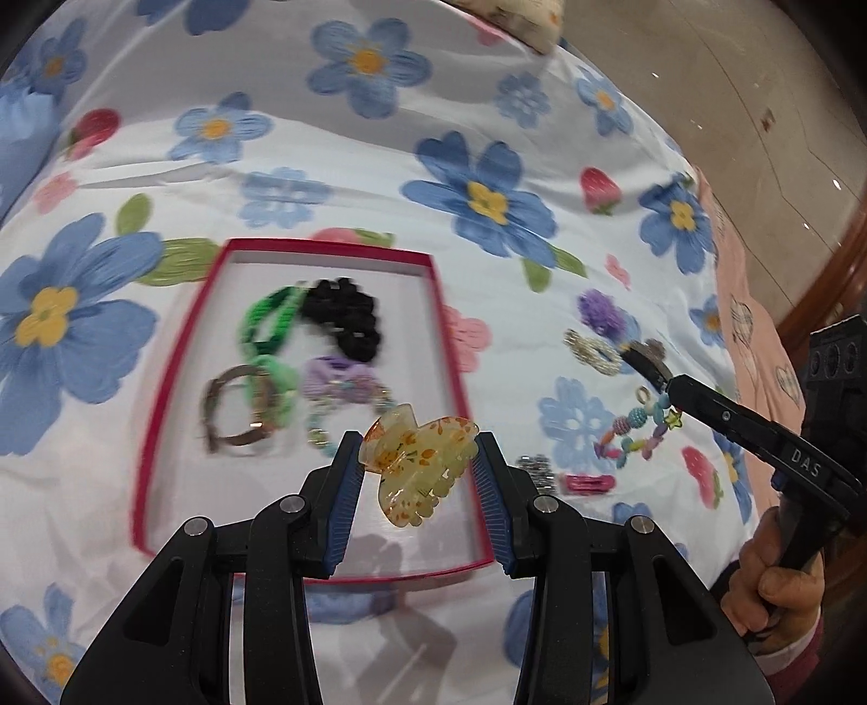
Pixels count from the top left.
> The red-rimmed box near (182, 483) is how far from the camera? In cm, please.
16.3 cm
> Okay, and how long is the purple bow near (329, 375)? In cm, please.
5.7 cm
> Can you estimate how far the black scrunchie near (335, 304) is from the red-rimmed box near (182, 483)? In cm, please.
18.3 cm
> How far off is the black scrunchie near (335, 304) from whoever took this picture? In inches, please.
10.6 in
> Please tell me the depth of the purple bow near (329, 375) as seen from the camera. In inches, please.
9.3 in
